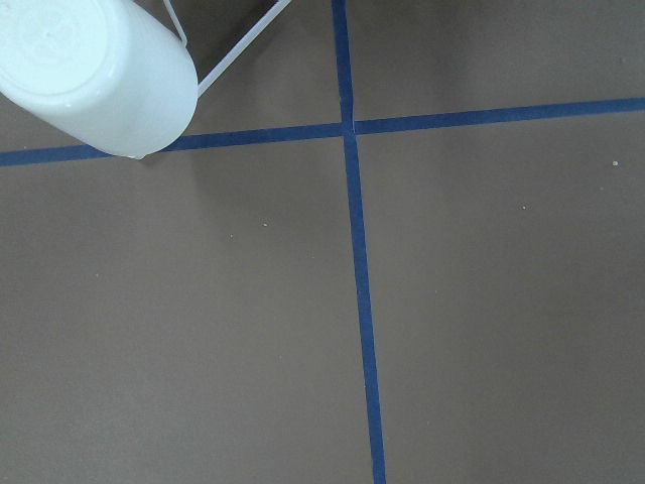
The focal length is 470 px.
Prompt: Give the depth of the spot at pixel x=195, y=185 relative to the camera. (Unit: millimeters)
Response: 338 mm

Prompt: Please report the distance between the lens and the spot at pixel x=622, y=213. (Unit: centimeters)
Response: 35.4 cm

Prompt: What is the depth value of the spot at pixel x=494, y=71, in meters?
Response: 0.341 m

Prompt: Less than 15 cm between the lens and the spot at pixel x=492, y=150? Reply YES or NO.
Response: NO

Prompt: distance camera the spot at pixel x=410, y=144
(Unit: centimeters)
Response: 34.3 cm

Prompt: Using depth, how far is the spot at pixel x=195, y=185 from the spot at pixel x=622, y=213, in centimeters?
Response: 32.0 cm

